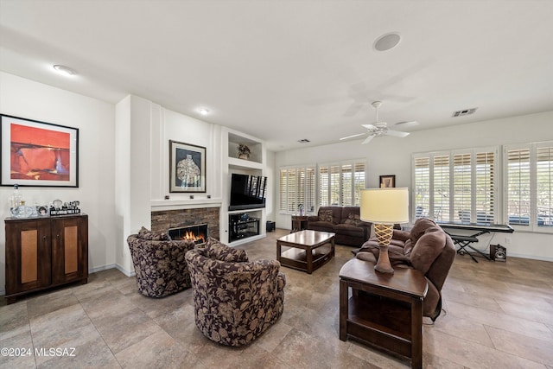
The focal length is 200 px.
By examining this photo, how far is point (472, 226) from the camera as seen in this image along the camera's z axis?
4363 mm

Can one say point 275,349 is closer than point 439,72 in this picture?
Yes

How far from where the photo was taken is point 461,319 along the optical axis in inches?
89.6

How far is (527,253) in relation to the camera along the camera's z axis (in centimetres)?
429

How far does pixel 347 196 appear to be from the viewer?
6.39 meters

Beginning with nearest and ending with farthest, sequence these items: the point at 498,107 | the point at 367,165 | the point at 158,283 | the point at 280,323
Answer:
the point at 280,323, the point at 158,283, the point at 498,107, the point at 367,165

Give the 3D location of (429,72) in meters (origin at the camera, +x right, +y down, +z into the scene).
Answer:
(2.03, -1.49, 2.69)

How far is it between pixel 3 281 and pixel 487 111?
28.0ft

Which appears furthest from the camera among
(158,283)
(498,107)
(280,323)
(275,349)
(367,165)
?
(367,165)

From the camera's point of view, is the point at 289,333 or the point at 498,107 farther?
the point at 498,107

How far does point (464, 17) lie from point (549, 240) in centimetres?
519

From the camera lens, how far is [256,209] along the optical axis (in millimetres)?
5984

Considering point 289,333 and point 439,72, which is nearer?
point 289,333

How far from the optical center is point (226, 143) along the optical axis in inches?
202

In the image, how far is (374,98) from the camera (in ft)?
11.4

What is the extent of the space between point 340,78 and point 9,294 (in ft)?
16.8

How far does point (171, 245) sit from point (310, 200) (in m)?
5.14

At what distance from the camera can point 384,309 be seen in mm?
2086

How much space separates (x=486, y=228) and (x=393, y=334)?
4142mm

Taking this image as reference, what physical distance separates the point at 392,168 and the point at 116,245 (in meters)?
6.78

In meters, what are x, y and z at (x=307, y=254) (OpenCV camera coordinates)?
(0.53, 1.22, 3.52)

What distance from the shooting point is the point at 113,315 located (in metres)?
2.34

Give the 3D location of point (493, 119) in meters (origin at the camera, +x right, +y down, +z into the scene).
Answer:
(4.90, -1.46, 4.56)
